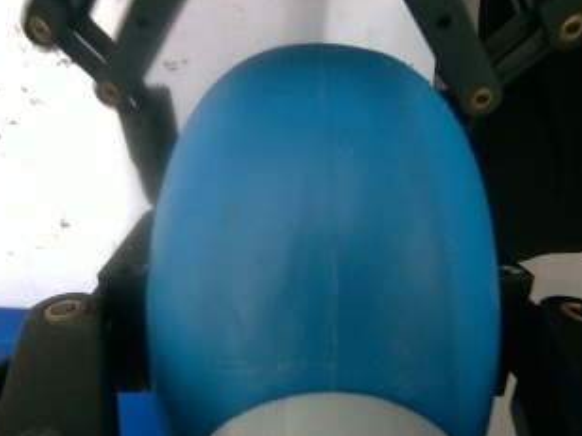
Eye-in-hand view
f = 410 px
[INFO] depth at the bottle at pixel 322,248: 6.6 cm
[INFO] the bottle at pixel 322,248–point 482,144 distance: 37.2 cm
[INFO] distance from camera to point 242,57: 25.3 cm
[INFO] depth to point 365,412: 5.8 cm
